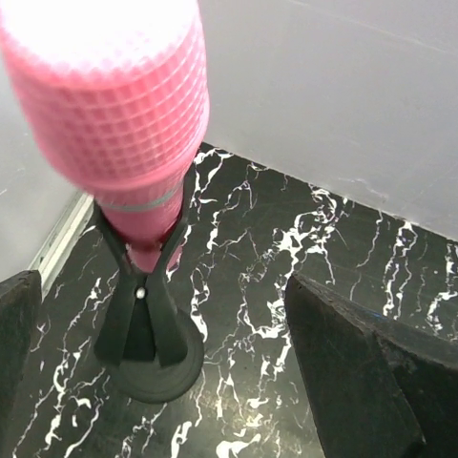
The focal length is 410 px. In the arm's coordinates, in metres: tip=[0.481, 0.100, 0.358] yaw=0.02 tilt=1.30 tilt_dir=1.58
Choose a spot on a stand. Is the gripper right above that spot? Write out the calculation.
Stand: at (149, 347)
Going straight down, the gripper lands at: (160, 296)
Error right in the image ≈ -0.003 m
Error up in the image ≈ -0.019 m
Image right, in the arm's axes = (cos(yaw), sin(yaw)) = (cos(0.02), sin(0.02)) = (1.000, 0.020)
Image up, in the arm's axes = (-sin(yaw), cos(yaw)) = (-0.020, 1.000)
Move = error right · image right + error up · image up = -0.003 · (1.000, 0.020) + (-0.019) · (-0.020, 1.000) = (-0.003, -0.019) m
Target = tip + move = (0.481, 0.100) + (-0.003, -0.019) = (0.478, 0.081) m
Length of the move = √((-0.003)² + (-0.019)²) = 0.019 m
Lined up (within 0.02 m)? 0.019 < 0.02, so yes
